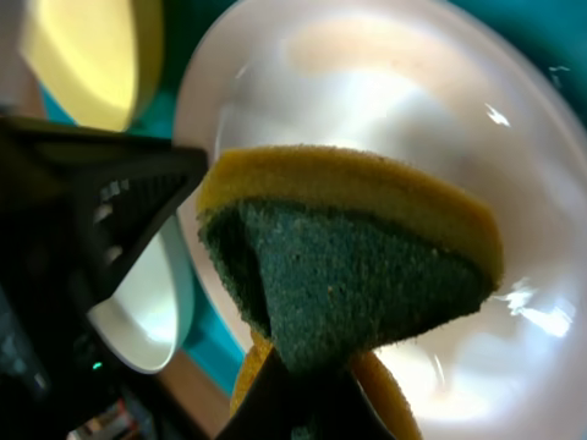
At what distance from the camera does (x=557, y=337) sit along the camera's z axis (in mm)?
119

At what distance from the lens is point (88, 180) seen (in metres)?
0.129

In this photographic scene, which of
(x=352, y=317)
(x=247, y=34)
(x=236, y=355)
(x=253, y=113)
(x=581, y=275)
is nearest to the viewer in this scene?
(x=352, y=317)

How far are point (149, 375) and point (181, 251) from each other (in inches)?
10.21

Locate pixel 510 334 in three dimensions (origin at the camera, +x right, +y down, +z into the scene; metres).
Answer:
(0.072, 0.038, 0.130)

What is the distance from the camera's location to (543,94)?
100 mm

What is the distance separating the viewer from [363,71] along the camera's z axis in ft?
0.434

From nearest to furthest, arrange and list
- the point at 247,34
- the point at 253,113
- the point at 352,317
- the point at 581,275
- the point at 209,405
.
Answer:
the point at 352,317, the point at 581,275, the point at 247,34, the point at 253,113, the point at 209,405

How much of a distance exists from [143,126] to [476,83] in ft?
0.634

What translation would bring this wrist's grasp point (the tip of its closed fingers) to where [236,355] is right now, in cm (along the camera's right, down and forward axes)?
(-4.1, 5.8, 17.7)

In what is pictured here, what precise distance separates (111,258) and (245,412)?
112 millimetres

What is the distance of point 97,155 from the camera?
135mm

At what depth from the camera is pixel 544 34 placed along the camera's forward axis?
0.316 feet

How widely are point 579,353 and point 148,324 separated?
29.9 centimetres

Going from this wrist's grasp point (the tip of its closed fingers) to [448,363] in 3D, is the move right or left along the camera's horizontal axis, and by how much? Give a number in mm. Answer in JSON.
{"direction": "right", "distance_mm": 58}

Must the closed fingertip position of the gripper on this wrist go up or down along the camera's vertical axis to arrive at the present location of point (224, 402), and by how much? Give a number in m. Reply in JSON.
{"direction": "down", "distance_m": 0.114}

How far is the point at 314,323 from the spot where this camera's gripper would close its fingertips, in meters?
0.029

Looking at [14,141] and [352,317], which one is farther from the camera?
[14,141]

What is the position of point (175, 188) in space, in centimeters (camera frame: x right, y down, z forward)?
(-5.2, -1.4, 17.7)

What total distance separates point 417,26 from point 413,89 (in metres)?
0.018

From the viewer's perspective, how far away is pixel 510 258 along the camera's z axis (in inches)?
4.72

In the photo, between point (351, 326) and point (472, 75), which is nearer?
point (351, 326)

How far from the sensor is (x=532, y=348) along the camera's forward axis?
0.413 feet

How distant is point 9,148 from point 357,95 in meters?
0.110

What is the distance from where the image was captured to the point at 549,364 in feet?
0.405

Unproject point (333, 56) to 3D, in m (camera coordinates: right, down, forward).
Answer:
(0.014, -0.057, 0.137)
